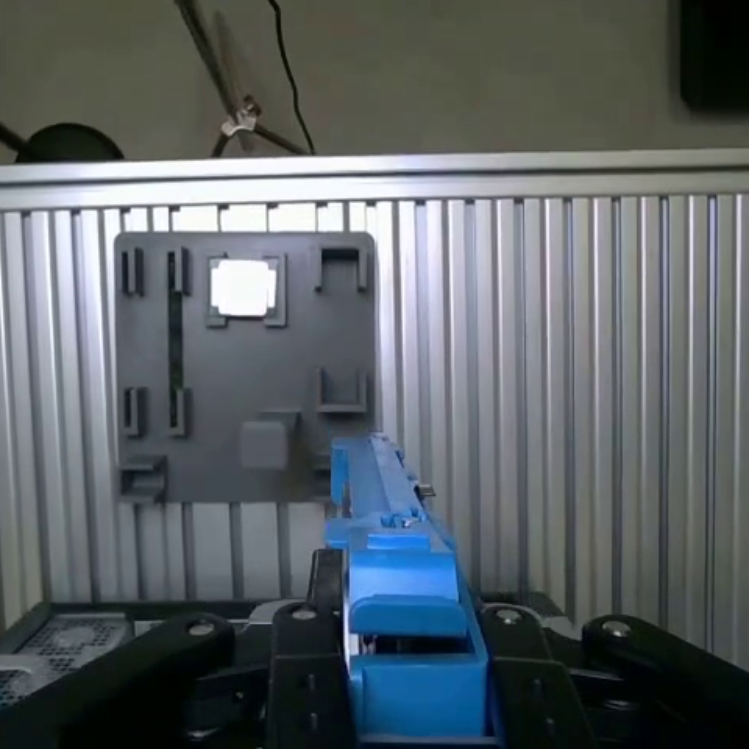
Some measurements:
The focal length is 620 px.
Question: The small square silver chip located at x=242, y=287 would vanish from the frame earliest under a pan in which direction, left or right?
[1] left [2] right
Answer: [2] right

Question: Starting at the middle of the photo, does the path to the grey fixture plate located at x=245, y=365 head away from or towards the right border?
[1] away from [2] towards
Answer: [1] away from

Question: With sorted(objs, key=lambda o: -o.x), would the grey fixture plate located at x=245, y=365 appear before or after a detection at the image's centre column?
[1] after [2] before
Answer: [1] after

